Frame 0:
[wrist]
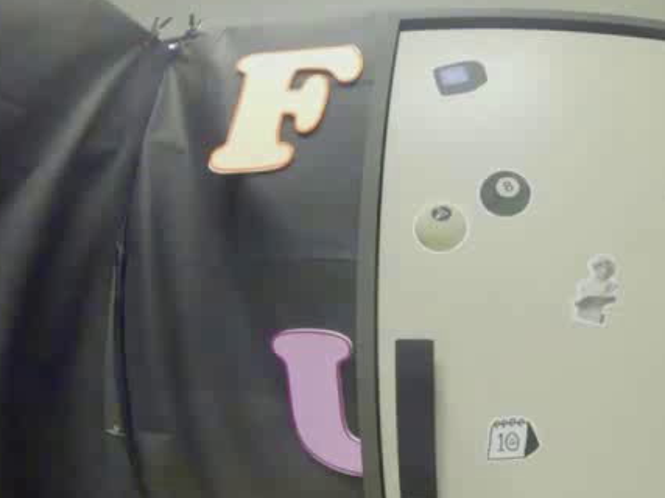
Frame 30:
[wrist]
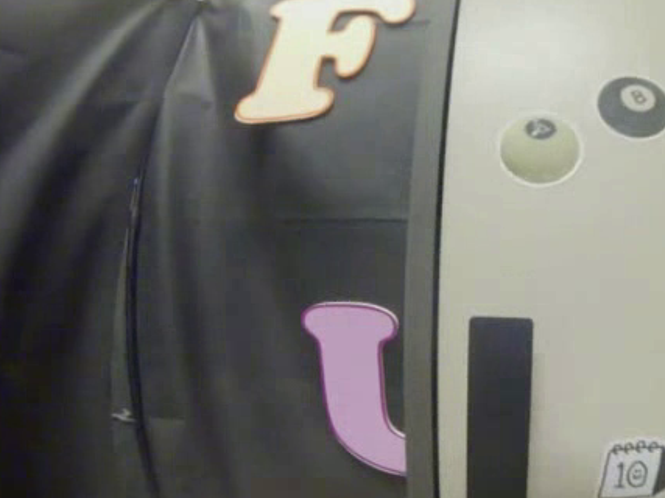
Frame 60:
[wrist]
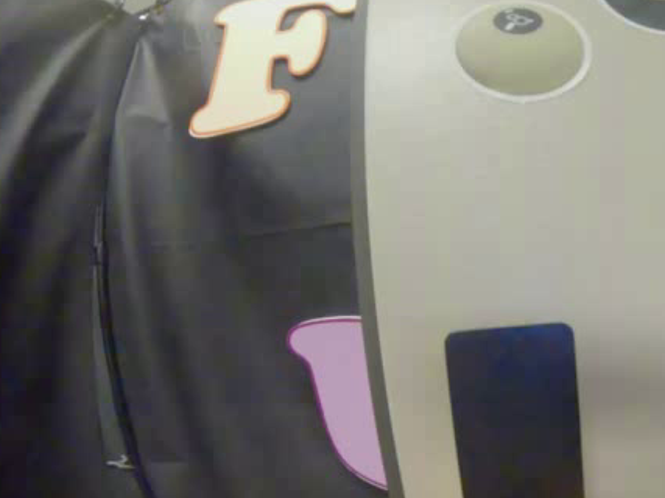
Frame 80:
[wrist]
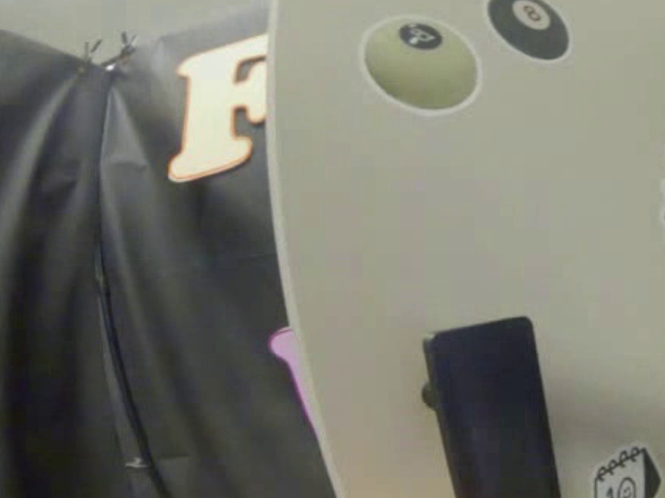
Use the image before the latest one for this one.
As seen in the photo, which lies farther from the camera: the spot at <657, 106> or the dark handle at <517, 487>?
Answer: The spot at <657, 106>.
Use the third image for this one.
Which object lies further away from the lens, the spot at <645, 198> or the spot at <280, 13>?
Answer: The spot at <280, 13>.
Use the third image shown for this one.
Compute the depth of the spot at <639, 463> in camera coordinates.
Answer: ~12.7 centimeters.
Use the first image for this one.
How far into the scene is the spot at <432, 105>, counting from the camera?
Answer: ~42.1 centimeters.
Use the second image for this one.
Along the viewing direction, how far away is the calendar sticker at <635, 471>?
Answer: ~20.4 centimeters.
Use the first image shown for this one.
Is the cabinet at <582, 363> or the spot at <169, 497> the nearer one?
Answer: The cabinet at <582, 363>.
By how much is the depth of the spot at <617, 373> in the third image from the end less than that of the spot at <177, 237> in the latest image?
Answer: 68.7 centimeters.
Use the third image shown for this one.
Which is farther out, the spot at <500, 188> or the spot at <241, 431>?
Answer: The spot at <241, 431>.
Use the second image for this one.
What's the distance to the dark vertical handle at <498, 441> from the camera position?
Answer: ~23.3 centimeters.
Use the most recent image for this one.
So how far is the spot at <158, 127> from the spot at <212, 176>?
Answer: ~18.7 centimeters.
